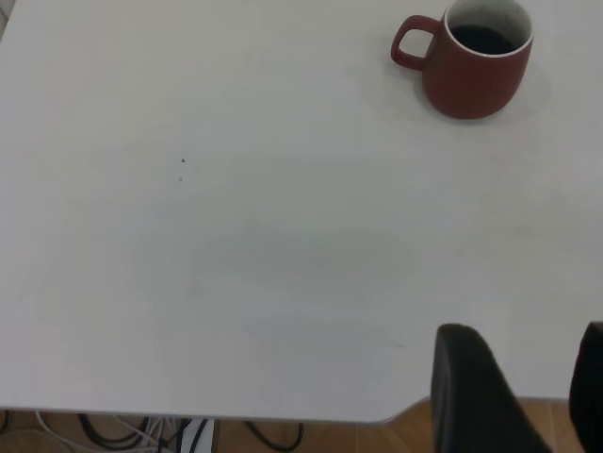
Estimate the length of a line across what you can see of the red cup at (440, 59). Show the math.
Physical span ≈ 13.8 cm
Edges: (392, 59), (528, 59)
Apparent span = 528 - 392 = 136 px
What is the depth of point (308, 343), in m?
0.48
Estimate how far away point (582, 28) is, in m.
0.62
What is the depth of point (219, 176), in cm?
54.7
